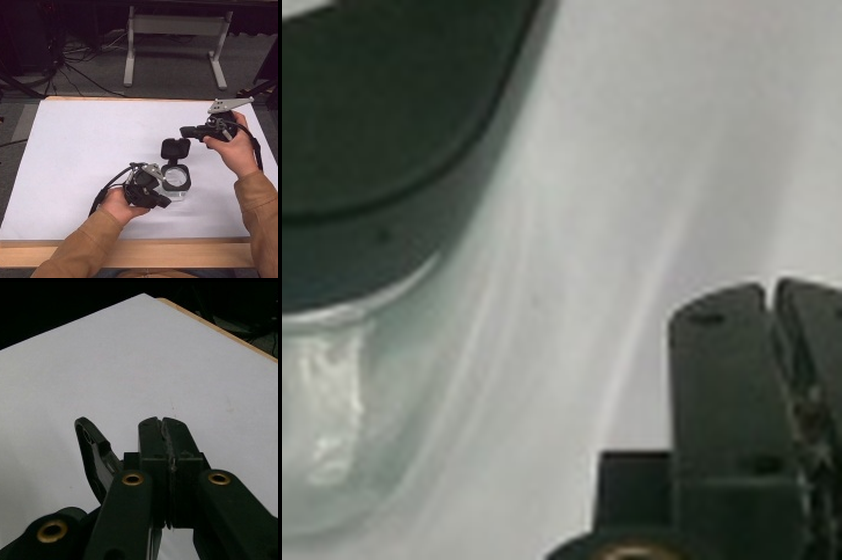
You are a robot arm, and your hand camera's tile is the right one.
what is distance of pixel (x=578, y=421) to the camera 16.9 cm.
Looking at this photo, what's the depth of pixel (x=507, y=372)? 17.0 cm.
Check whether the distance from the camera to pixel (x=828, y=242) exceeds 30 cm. No.
